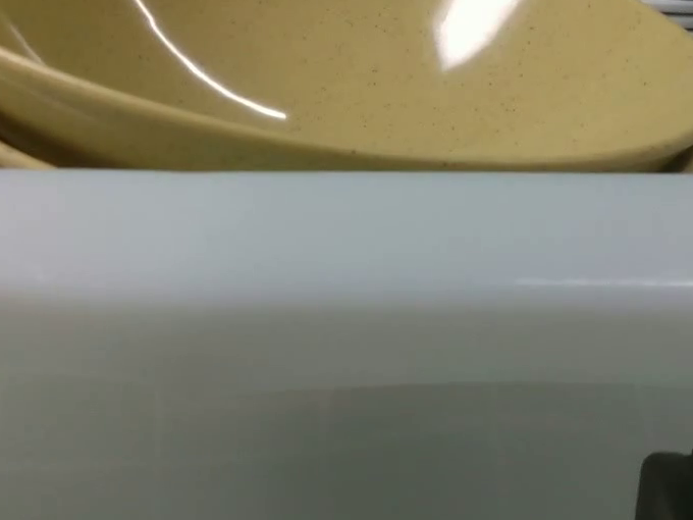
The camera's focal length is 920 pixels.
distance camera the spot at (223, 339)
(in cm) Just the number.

11.6

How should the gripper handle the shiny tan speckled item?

Grip it gently but firmly by its rim, since its glossy surface may be slippery and could chip.

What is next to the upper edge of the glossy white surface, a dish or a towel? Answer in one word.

Dish

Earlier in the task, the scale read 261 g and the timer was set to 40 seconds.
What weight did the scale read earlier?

The scale read 261 g.

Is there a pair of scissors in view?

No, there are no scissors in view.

